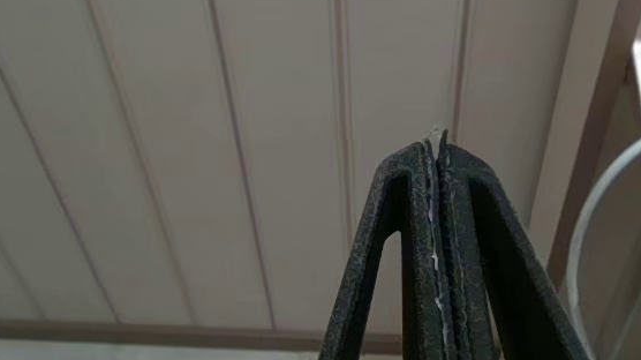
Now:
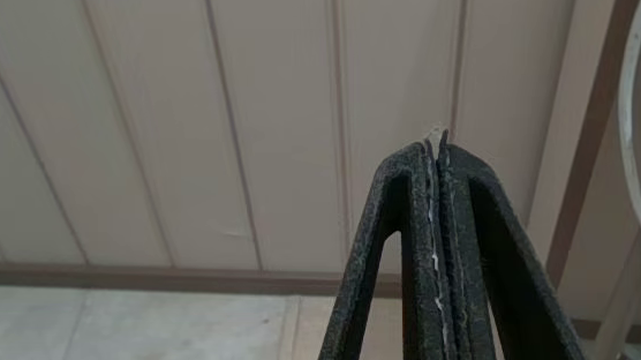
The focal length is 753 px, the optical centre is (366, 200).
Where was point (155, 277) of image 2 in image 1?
[178, 335]
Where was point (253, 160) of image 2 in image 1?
[269, 243]
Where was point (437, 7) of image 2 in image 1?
[431, 129]
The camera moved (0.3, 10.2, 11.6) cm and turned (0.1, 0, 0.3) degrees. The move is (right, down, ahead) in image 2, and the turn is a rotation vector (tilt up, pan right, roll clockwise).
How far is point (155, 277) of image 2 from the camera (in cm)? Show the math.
In image 1: (178, 335)
Lens distortion: small
Corrected for the turn = (178, 335) rotated by (-0.1, 0, -0.3) degrees = (179, 337)
Shift in y = 337 - 277 = 60 px
Pixels from centre = 337 - 200 = 137 px
Depth = (focal length · move down - pixels from centre · move ahead) / shift = (753 · 10.2 - 137 · 11.6) / 60 = (7680.6 - 1589.2) / 60 = 6091.4 / 60 = 101.5 cm
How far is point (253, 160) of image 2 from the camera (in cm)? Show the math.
In image 1: (269, 243)
Lens distortion: small
Corrected for the turn = (269, 243) rotated by (-0.1, 0, -0.3) degrees = (269, 245)
Shift in y = 245 - 160 = 85 px
Pixels from centre = 245 - 200 = 45 px
Depth = (focal length · move down - pixels from centre · move ahead) / shift = (753 · 10.2 - 45 · 11.6) / 85 = (7680.6 - 522) / 85 = 7158.6 / 85 = 84.2 cm
